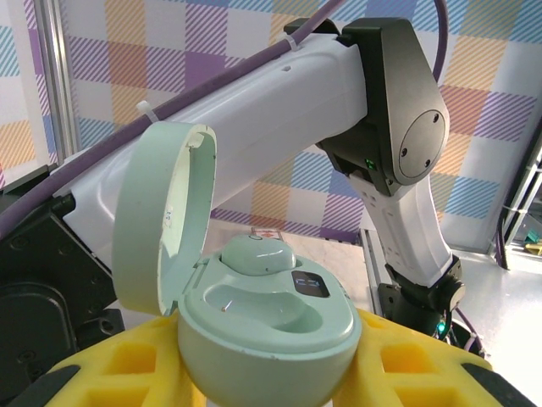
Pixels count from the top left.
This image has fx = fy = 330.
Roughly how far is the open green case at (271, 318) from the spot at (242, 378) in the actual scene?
1.5 centimetres
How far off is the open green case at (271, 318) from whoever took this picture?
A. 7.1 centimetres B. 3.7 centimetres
A
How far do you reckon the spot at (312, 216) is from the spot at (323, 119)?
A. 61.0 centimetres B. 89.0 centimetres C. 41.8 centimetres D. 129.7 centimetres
A
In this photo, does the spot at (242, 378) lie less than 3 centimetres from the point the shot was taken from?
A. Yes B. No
B
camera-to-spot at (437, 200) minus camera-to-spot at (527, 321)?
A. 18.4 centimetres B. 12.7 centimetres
A
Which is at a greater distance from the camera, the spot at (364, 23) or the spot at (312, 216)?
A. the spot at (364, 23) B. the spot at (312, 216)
B
